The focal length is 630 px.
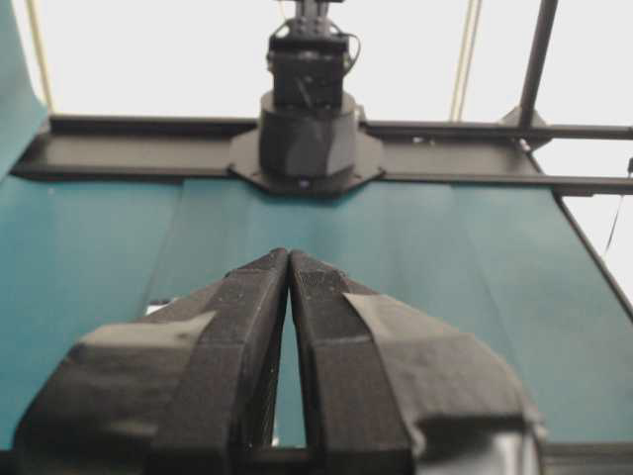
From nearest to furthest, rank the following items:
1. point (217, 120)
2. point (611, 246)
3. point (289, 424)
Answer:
point (289, 424), point (611, 246), point (217, 120)

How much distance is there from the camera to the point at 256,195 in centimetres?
72.4

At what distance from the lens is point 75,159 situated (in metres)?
0.795

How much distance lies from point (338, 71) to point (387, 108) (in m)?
0.696

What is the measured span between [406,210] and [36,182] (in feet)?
1.433

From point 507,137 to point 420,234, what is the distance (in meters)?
0.300

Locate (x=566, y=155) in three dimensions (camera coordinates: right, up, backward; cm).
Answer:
(34.8, 10.3, -83.7)

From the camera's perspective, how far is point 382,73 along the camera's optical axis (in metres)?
1.312

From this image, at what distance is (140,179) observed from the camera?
755mm

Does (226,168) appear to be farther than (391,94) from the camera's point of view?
No

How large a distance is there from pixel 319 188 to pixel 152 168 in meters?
0.209

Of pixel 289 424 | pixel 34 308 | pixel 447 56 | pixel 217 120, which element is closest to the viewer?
pixel 289 424

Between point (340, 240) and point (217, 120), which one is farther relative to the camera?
point (217, 120)

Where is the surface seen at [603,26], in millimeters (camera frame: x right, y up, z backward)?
(582, 403, -1219)

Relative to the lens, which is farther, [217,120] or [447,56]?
[447,56]

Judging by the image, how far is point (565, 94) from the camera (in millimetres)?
1298

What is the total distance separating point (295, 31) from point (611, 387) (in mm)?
453

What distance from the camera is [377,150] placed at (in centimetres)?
80.3

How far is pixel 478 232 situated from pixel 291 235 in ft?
0.646

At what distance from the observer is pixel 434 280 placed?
588 mm

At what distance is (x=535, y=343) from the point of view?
20.34 inches

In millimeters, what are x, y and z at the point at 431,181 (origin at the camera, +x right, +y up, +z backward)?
(152, 62, -758)

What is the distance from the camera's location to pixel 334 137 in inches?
28.21
